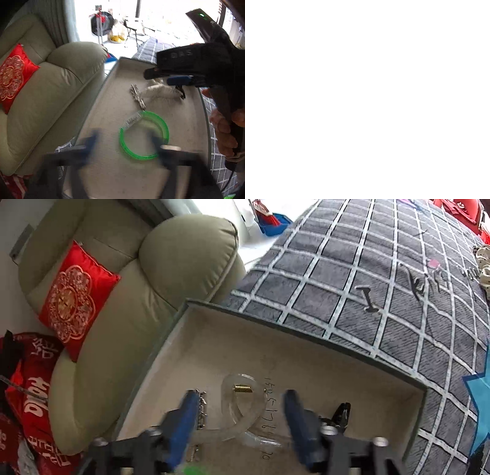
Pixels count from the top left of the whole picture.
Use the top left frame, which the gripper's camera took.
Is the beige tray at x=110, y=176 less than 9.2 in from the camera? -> Yes
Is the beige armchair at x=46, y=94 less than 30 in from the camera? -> Yes
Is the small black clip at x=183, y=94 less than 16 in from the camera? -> Yes
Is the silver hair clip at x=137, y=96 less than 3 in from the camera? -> No
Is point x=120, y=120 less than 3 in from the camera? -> No
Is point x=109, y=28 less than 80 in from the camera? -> Yes
